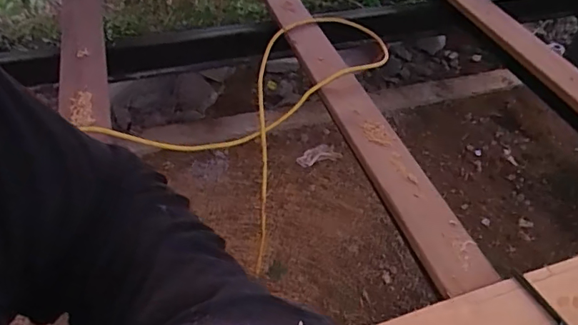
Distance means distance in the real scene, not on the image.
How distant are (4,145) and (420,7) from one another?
154.9 centimetres

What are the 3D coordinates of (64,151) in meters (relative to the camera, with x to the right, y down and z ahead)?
(-0.134, -0.006, 0.305)

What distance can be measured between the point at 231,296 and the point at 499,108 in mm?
2780

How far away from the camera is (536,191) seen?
86.37 inches

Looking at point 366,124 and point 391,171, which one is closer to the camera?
point 391,171

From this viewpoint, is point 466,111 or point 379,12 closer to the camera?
point 379,12

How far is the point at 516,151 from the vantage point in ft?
7.941

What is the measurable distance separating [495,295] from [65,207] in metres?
0.552

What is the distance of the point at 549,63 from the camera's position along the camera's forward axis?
111.9cm

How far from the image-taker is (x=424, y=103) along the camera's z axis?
2.699 m

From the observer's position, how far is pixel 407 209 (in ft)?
2.615

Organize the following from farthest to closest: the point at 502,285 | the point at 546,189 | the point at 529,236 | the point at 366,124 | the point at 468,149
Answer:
the point at 468,149 > the point at 546,189 > the point at 529,236 > the point at 366,124 > the point at 502,285

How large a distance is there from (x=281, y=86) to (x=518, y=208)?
55.10 inches

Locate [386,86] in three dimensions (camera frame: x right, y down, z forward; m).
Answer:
(0.561, -0.429, 2.777)

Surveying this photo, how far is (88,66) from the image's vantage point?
3.857ft

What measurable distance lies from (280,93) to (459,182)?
105.8 cm

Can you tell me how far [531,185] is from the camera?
222.3 cm

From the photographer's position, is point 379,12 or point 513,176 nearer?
point 379,12

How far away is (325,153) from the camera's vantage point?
232.8 cm

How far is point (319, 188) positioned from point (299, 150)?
1.126 ft

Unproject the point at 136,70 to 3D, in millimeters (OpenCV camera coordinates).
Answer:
(-426, -258, 1427)

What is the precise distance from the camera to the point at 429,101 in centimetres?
273.3

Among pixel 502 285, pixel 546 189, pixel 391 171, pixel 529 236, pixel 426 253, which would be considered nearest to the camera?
pixel 502 285
